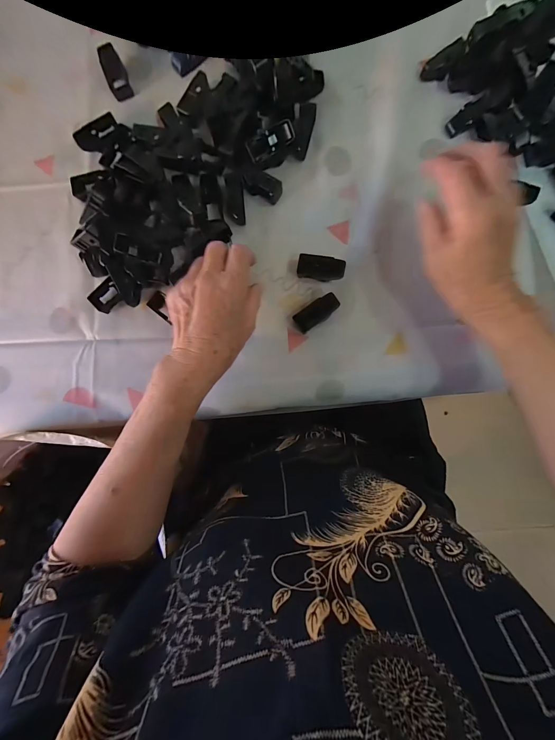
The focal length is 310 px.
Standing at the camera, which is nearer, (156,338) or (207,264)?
(207,264)

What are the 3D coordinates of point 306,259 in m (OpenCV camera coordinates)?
(0.031, -0.118, 0.331)

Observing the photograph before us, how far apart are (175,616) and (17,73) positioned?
0.579 m

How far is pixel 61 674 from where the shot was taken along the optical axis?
0.183 m

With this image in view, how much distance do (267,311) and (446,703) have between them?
320 millimetres

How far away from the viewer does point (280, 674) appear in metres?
0.158

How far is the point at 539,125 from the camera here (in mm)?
322

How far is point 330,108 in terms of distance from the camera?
33.9 cm

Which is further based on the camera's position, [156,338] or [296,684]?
[156,338]

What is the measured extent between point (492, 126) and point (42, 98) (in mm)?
500

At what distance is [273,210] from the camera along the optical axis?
35.0 cm

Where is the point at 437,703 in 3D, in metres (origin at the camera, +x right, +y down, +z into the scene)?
(0.078, 0.162, 0.151)

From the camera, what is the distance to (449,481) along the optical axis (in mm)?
717

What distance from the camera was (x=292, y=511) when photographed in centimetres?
28.8

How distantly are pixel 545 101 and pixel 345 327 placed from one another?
0.988 feet

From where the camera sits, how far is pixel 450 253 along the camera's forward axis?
0.871 ft

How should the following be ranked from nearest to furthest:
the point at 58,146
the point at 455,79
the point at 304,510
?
the point at 304,510 < the point at 455,79 < the point at 58,146

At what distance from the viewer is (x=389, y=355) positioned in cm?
34.8

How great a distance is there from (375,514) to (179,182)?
38.9 centimetres

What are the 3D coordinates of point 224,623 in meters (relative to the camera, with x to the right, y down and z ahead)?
(-0.033, 0.155, 0.190)

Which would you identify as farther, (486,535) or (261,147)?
(486,535)

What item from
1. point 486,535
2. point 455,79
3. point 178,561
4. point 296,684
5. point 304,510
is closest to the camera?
point 296,684

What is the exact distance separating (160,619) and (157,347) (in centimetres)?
25.4
